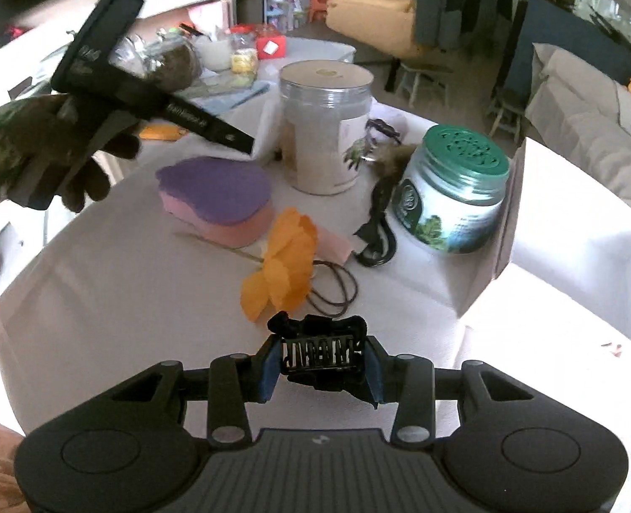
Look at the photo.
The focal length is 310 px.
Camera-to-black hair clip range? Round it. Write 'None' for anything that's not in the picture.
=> 5 in
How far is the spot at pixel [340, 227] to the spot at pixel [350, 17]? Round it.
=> 69 in
